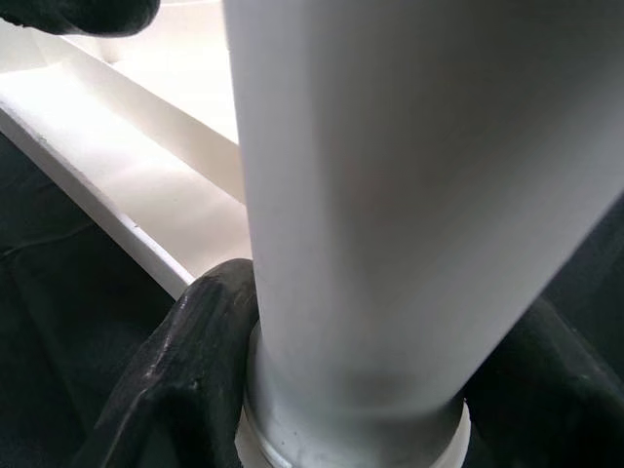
Question: How far back from the lens is pixel 208,214? (Unit: m)
Answer: Estimated at 0.21 metres.

Question: How far from the camera would you say pixel 250,383 is? (Unit: m)
Answer: It's roughly 0.07 metres from the lens.

Question: Could you estimate how far pixel 261,408 is from the camera? (Unit: m)
Answer: About 0.07 metres from the camera.

